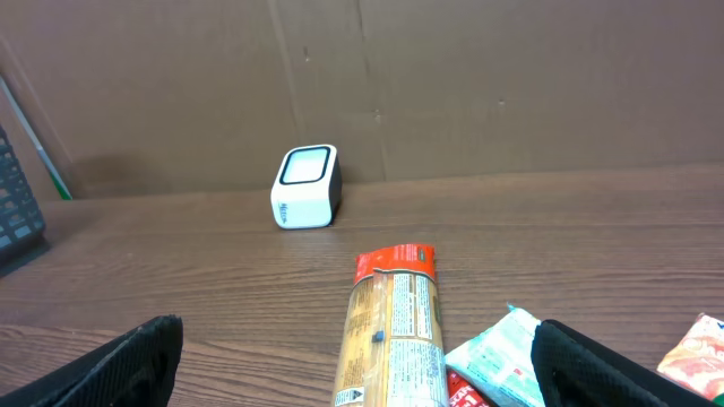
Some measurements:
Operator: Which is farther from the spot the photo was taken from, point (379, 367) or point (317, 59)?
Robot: point (317, 59)
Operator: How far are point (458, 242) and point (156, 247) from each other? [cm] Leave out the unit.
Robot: 46.3
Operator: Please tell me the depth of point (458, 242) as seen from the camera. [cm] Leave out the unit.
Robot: 44.6
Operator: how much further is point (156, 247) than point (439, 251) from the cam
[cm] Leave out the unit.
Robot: 14.5
